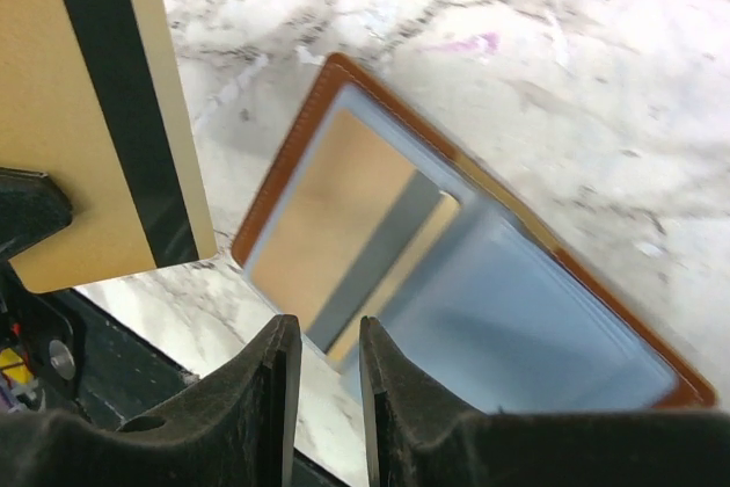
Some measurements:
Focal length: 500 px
Query: If this photo were printed mirror-reversed across a two-page spread, which page would the card holder at (488, 300) be on, right or left?
Result: left
Query: If someone wants to set a spoon beside the gold credit card at (30, 65) on the same side as the gripper, which side, left or right, in the camera's view should they use?
Result: right
Query: Trimming one side off the image so that the gold credit card at (30, 65) stays in, which side goes, the right or left?
Result: right
Query: If this photo were flipped left to right, which half would the part of the card holder at (488, 300) appear in, left or right?
Result: left
